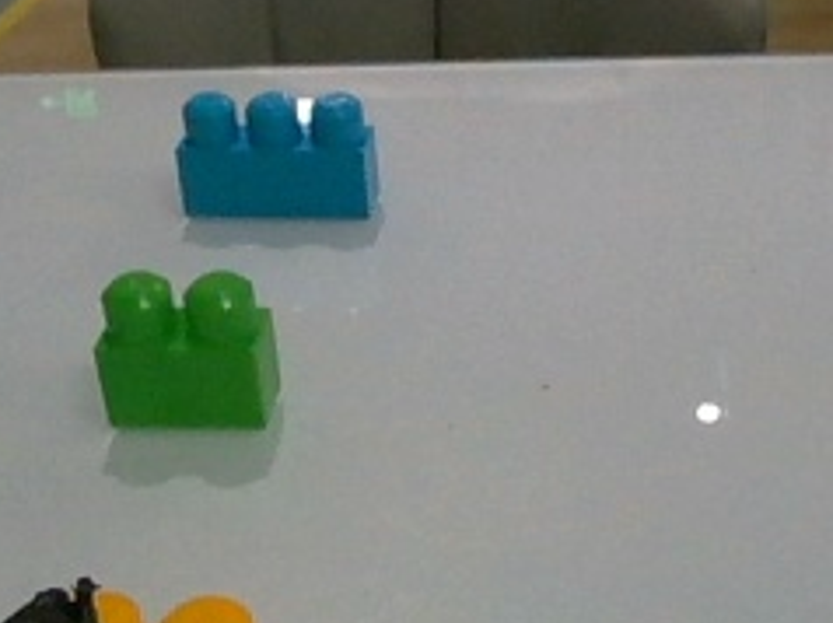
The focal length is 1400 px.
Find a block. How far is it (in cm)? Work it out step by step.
Pixel: (267, 166)
Edges: (180, 152), (375, 158)
Span in the image = sqrt((375 - 180)^2 + (158 - 152)^2) = 195 px
True span ≈ 9.9 cm
Distance from the camera = focal length * true span / span in the image = 1400 * 9.9 / 195 = 71.1 cm
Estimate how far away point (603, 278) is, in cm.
64.8
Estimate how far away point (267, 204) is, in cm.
70.3
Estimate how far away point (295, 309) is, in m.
0.629
